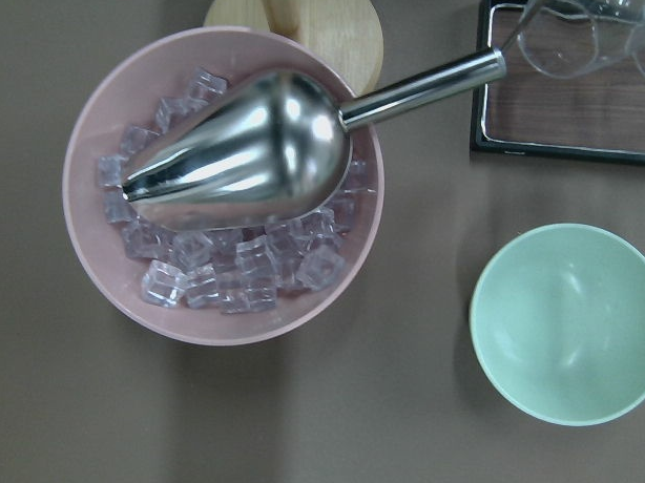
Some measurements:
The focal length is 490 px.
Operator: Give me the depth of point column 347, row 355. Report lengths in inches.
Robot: About 15.1 inches from the camera.
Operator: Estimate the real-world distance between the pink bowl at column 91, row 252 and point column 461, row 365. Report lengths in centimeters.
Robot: The distance is about 28.1 centimeters.
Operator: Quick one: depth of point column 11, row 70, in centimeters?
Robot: Roughly 40.7 centimeters from the viewpoint.
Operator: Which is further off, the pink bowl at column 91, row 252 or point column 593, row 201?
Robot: That would be point column 593, row 201.
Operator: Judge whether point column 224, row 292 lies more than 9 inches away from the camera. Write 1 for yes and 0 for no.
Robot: 1
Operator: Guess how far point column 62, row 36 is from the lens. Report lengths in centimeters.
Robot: Approximately 40.9 centimeters.
